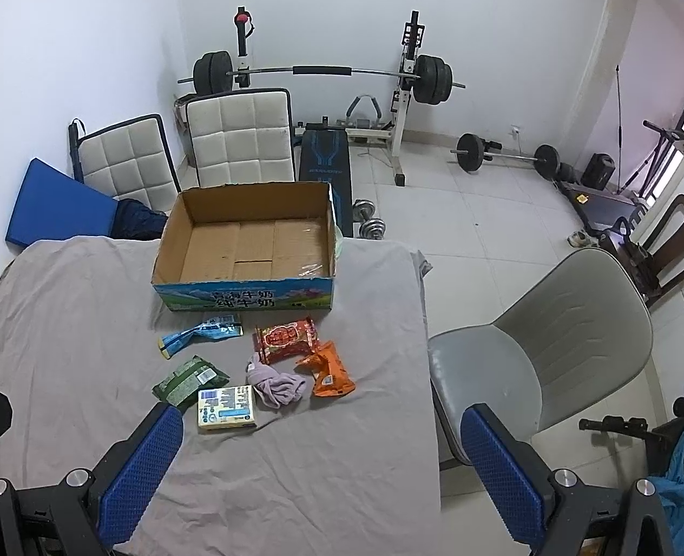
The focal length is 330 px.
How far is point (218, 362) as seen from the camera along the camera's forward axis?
0.56 meters

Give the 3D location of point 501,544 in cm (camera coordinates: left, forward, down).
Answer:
(-64.9, 87.1, 100.5)

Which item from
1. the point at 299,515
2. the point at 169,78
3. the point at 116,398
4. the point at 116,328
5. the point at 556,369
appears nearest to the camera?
the point at 299,515

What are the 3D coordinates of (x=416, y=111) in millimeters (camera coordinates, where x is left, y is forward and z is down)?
(-577, 2268, -1270)

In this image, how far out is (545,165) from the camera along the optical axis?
2.38 metres

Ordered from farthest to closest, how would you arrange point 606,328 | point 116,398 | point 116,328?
1. point 606,328
2. point 116,328
3. point 116,398

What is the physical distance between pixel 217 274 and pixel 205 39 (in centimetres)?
198.9

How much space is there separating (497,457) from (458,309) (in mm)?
1538

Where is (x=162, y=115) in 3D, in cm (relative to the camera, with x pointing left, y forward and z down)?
(108.4, 167.4, -104.2)

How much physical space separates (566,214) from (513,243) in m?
0.83

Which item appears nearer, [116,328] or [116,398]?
[116,398]

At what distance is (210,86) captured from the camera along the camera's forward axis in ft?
5.24

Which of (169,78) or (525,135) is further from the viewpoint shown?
(525,135)

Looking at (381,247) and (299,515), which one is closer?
(299,515)

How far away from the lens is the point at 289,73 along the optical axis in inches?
75.51

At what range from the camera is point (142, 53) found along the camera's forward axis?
1261mm

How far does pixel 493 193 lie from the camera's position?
2.18m

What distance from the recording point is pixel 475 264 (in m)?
1.73

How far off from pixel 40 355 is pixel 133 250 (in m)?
0.35

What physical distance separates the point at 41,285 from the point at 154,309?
399mm

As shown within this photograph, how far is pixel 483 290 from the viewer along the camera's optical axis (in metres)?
1.62

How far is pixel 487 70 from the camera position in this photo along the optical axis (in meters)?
1.92

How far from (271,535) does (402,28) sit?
2452mm
